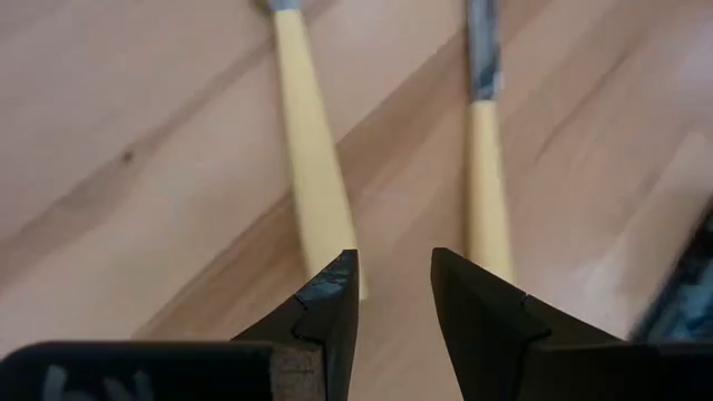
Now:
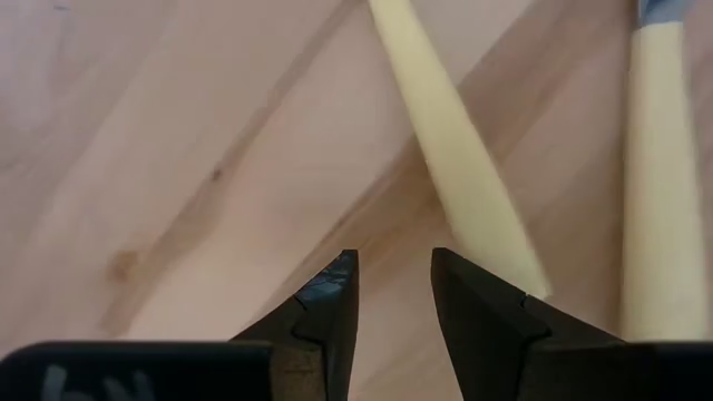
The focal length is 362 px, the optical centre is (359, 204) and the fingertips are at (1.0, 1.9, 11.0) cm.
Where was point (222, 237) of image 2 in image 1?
[121, 228]
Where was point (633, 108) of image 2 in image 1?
[470, 152]
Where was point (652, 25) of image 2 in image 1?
[480, 101]
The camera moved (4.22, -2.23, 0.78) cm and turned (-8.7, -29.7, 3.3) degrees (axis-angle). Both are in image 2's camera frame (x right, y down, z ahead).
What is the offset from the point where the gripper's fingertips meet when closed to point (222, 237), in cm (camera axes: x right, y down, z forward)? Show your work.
In image 1: (121, 228)
Lens distortion: small
Without the rotation = (121, 228) rotated by (8.7, 29.7, -3.3) degrees = (336, 179)
Parallax in x = 336 - 222 = 114 px
Pixels from centre = 336 - 359 = -23 px
Depth = (focal length * move right - pixels from centre * move ahead) / parallax = (362 * 4.22 - (-23) * 0.78) / 114 = (1527.64 - (-17.94)) / 114 = 1545.58 / 114 = 13.6 cm
Right of the camera = (x - centre x) * depth / focal length = (222 - 359) * 13.6 / 362 = -5.1 cm
Down from the camera = (y - centre y) * depth / focal length = (237 - 204) * 13.6 / 362 = 1.2 cm
From the fingertips = (right, down, depth) - fingertips = (-5.1, 1.2, 13.6) - (1.0, 1.9, 11.0) = (-6.1, -0.7, 2.6) cm
Between the fingers? no
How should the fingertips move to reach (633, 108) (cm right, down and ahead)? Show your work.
In image 1: (470, 152)
Lens distortion: small
Without the rotation = (470, 152) rotated by (8.7, 29.7, -3.3) degrees = (750, 43)
Parallax in x = 750 - 633 = 117 px
Pixels from centre = 750 - 359 = 391 px
Depth = (focal length * move right - pixels from centre * move ahead) / parallax = (362 * 4.22 - 391 * 0.78) / 117 = (1527.64 - 304.98) / 117 = 1222.66 / 117 = 10.5 cm
Right of the camera = (x - centre x) * depth / focal length = (633 - 359) * 10.5 / 362 = 7.9 cm
Down from the camera = (y - centre y) * depth / focal length = (108 - 204) * 10.5 / 362 = -2.8 cm
From the fingertips = (right, down, depth) - fingertips = (7.9, -2.8, 10.5) - (1.0, 1.9, 11.0) = (6.9, -4.7, -0.5) cm
Between the fingers? no
